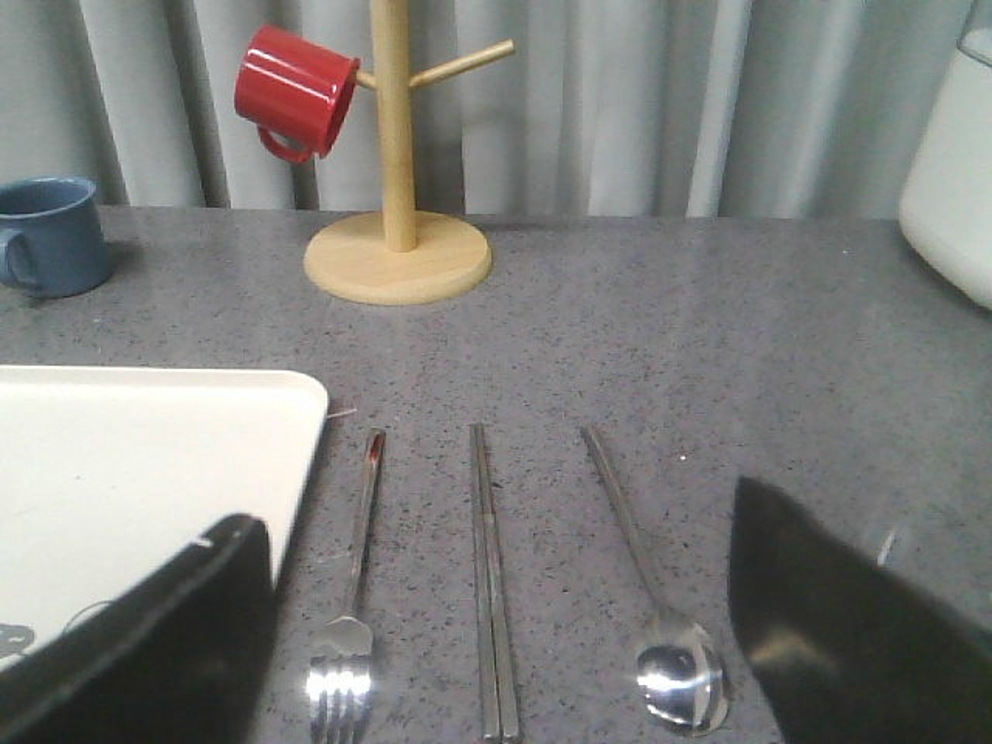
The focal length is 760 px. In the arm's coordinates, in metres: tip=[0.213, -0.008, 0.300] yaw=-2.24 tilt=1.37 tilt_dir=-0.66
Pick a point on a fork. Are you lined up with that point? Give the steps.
Fork: at (338, 681)
Going straight down, the gripper lands: below the picture
Error right in the picture: about -0.072 m
Error up in the picture: about 0.107 m
Picture right, in the arm's axes = (cos(yaw), sin(yaw)) = (cos(-2.24), sin(-2.24)) = (-0.620, -0.784)
Picture up, in the arm's axes = (-sin(yaw), cos(yaw)) = (0.784, -0.620)
Move = error right * picture right + error up * picture up = -0.072 * (-0.620, -0.784) + 0.107 * (0.784, -0.620) = (0.129, -0.010) m
Goal = tip + move = (0.213, -0.008) + (0.129, -0.010) = (0.342, -0.018) m
Distance to move = sqrt(0.129^2 + (-0.010)^2) = 0.129 m
Lined up (within 0.02 m)? 0.129 >= 0.02, so no
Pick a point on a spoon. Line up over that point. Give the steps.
Spoon: at (679, 667)
Going straight down, the gripper lands: below the picture
Error right in the picture: about 0.067 m
Error up in the picture: about 0.120 m
Picture right, in the arm's axes = (cos(yaw), sin(yaw)) = (cos(-2.24), sin(-2.24)) = (-0.620, -0.784)
Picture up, in the arm's axes = (-sin(yaw), cos(yaw)) = (0.784, -0.620)
Move = error right * picture right + error up * picture up = 0.067 * (-0.620, -0.784) + 0.120 * (0.784, -0.620) = (0.053, -0.127) m
Goal = tip + move = (0.213, -0.008) + (0.053, -0.127) = (0.266, -0.135) m
Distance to move = sqrt(0.053^2 + (-0.127)^2) = 0.138 m
Already lined up (within 0.02 m)? 0.138 >= 0.02, so no
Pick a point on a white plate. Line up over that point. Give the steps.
White plate: at (121, 461)
Going straight down, the gripper lands: below the picture
Error right in the picture: about -0.210 m
Error up in the picture: about 0.236 m
Picture right, in the arm's axes = (cos(yaw), sin(yaw)) = (cos(-2.24), sin(-2.24)) = (-0.620, -0.784)
Picture up, in the arm's axes = (-sin(yaw), cos(yaw)) = (0.784, -0.620)
Move = error right * picture right + error up * picture up = -0.210 * (-0.620, -0.784) + 0.236 * (0.784, -0.620) = (0.315, 0.018) m
Goal = tip + move = (0.213, -0.008) + (0.315, 0.018) = (0.528, 0.010) m
Distance to move = sqrt(0.315^2 + 0.018^2) = 0.316 m
Already lined up (within 0.02 m)? 0.316 >= 0.02, so no
